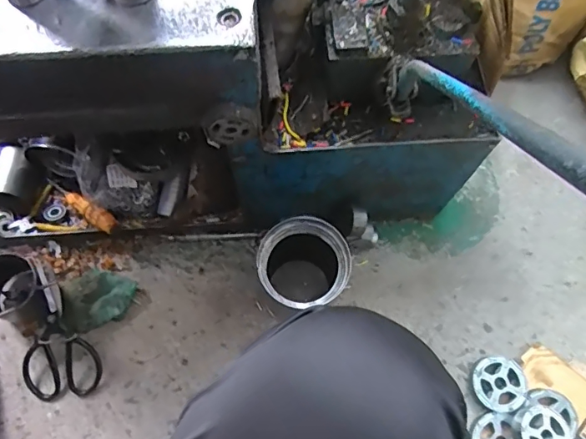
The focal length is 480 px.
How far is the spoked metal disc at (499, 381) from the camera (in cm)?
70.7
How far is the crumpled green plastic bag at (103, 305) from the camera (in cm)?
74.1
